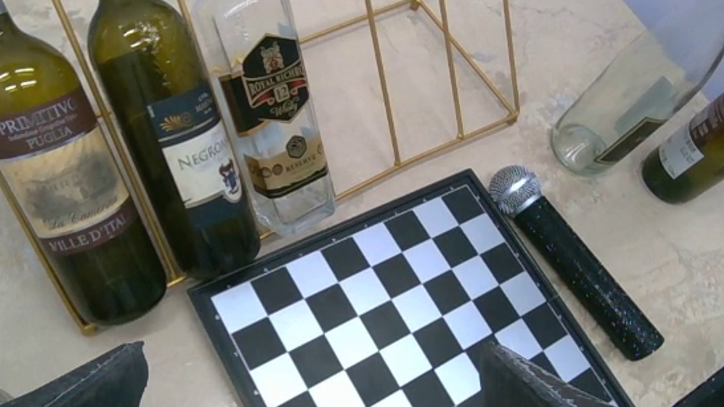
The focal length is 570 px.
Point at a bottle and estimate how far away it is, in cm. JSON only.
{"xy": [241, 8], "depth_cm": 41.6}
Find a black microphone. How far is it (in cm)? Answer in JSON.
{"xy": [515, 191], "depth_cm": 57.0}
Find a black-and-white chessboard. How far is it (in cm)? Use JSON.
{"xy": [352, 324], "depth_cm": 49.9}
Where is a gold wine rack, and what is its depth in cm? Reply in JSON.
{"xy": [414, 3], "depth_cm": 70.7}
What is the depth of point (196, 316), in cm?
48.9
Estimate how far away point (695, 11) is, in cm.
49.3
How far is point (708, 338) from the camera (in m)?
0.602
